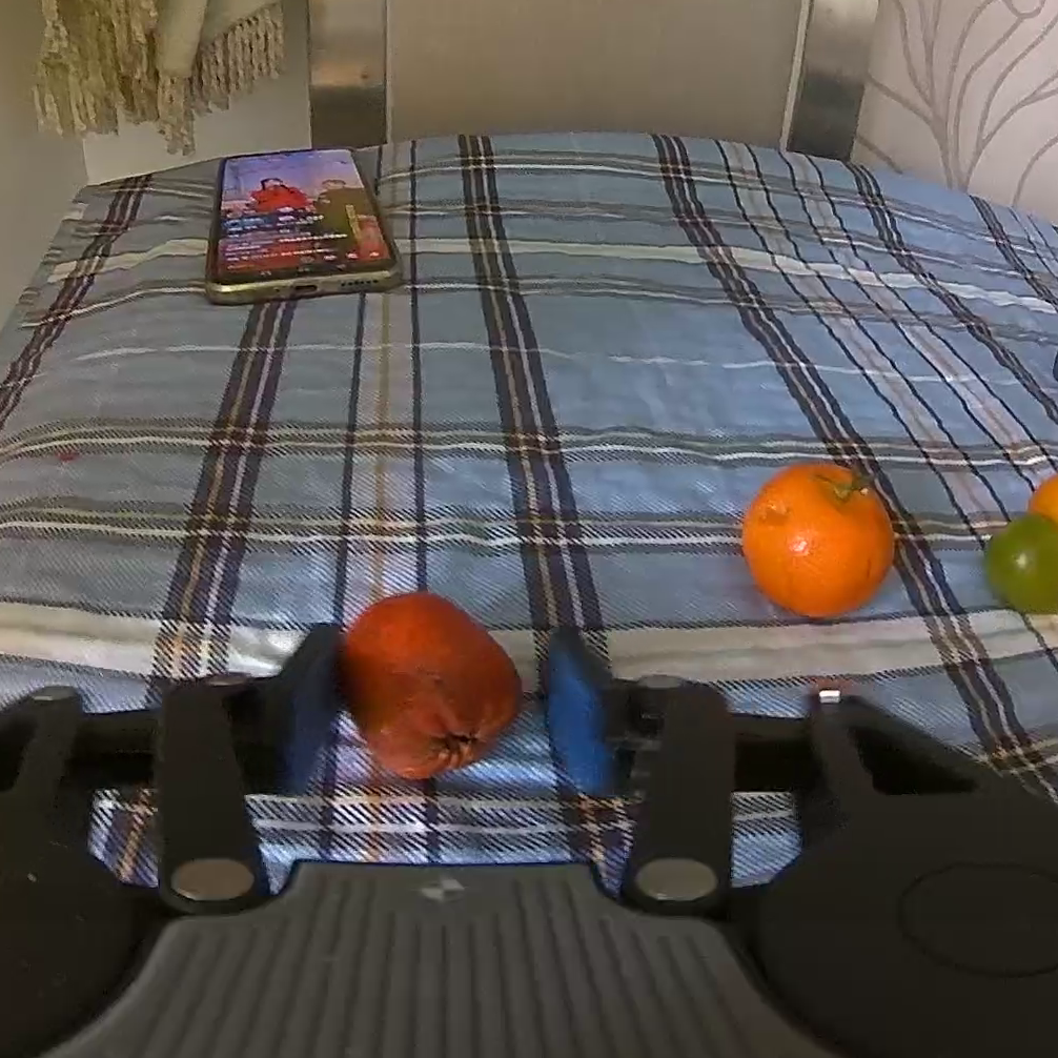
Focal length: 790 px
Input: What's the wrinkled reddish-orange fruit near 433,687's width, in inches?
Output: 1.1 in
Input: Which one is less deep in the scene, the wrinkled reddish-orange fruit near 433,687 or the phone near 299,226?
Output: The wrinkled reddish-orange fruit
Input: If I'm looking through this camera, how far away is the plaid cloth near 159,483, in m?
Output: 0.212 m
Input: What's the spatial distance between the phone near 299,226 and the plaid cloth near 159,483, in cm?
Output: 16.5 cm
